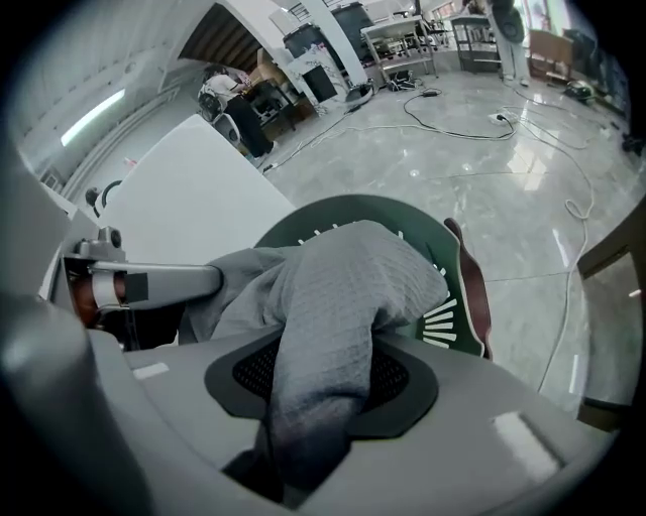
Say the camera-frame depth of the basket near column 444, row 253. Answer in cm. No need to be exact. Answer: 14
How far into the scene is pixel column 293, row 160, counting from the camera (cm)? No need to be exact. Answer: 120
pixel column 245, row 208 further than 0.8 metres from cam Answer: no
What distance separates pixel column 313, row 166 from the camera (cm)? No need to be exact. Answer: 95
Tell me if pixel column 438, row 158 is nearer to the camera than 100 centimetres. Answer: yes
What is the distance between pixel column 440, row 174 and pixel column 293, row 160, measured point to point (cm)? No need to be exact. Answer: 114
